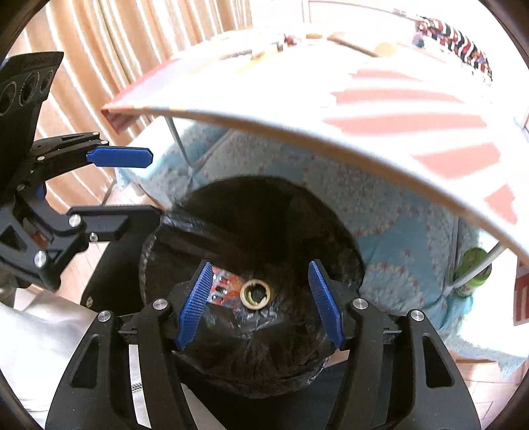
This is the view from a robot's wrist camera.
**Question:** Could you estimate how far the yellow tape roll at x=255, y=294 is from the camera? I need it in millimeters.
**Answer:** 311 mm

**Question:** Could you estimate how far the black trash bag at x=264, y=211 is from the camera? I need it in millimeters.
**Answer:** 250 mm

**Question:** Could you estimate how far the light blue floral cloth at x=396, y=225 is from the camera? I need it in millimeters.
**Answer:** 330 mm

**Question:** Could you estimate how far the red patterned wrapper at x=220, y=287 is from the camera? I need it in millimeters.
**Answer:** 310 mm

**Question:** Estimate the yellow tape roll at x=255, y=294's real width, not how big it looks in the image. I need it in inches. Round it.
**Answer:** 2 in

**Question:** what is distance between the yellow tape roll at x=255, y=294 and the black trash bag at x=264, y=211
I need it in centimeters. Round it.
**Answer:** 15 cm

